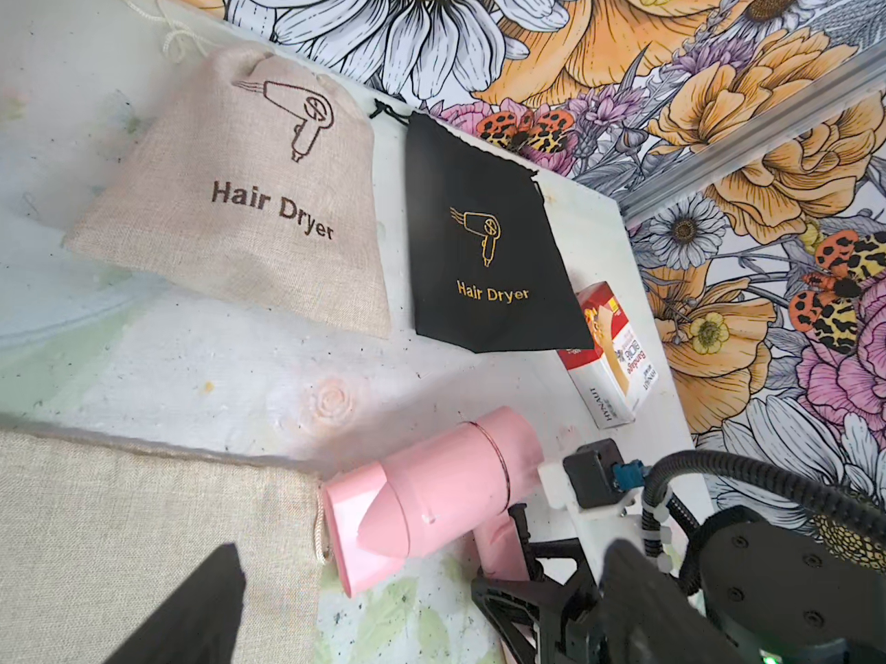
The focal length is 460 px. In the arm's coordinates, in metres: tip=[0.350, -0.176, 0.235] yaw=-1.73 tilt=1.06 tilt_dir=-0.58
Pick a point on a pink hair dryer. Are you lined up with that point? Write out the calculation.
Pink hair dryer: at (404, 504)
Where the gripper would land if lowered straight down: (190, 558)
Gap right in the image ≈ 0.103 m
Gap up in the image ≈ 0.028 m
Image right, in the arm's axes = (cos(yaw), sin(yaw)) = (cos(-1.73), sin(-1.73)) = (-0.159, -0.987)
Image up, in the arm's axes = (-sin(yaw), cos(yaw)) = (0.987, -0.159)
Move = gap right · image right + gap up · image up = 0.103 · (-0.159, -0.987) + 0.028 · (0.987, -0.159) = (0.011, -0.106) m
New position = tip + move = (0.350, -0.176) + (0.011, -0.106) = (0.361, -0.282) m
Length of the move = √(0.011² + (-0.106)²) = 0.107 m
Lined up (within 0.02 m)? 0.107 ≥ 0.02, so no
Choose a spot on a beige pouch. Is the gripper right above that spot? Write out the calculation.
Beige pouch: at (240, 200)
Where the gripper would land if lowered straight down: (190, 558)
Gap right in the image ≈ -0.023 m (as if seen from straight overhead; perspective puts the point's pixel right of the landing spot)
Gap up in the image ≈ 0.183 m
Image right, in the arm's axes = (cos(yaw), sin(yaw)) = (cos(-1.73), sin(-1.73)) = (-0.159, -0.987)
Image up, in the arm's axes = (-sin(yaw), cos(yaw)) = (0.987, -0.159)
Move = gap right · image right + gap up · image up = -0.023 · (-0.159, -0.987) + 0.183 · (0.987, -0.159) = (0.184, -0.006) m
New position = tip + move = (0.350, -0.176) + (0.184, -0.006) = (0.534, -0.182) m
Length of the move = √(0.184² + (-0.006)²) = 0.184 m
Lined up (within 0.02 m)? 0.184 ≥ 0.02, so no
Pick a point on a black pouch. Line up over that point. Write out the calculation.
Black pouch: at (492, 290)
Where the gripper would land if lowered straight down: (190, 558)
Gap right in the image ≈ 0.252 m
Gap up in the image ≈ 0.241 m
Image right, in the arm's axes = (cos(yaw), sin(yaw)) = (cos(-1.73), sin(-1.73)) = (-0.159, -0.987)
Image up, in the arm's axes = (-sin(yaw), cos(yaw)) = (0.987, -0.159)
Move = gap right · image right + gap up · image up = 0.252 · (-0.159, -0.987) + 0.241 · (0.987, -0.159) = (0.198, -0.287) m
New position = tip + move = (0.350, -0.176) + (0.198, -0.287) = (0.548, -0.463) m
Length of the move = √(0.198² + (-0.287)²) = 0.349 m
Lined up before the move (within 0.02 m)? 0.349 ≥ 0.02, so no
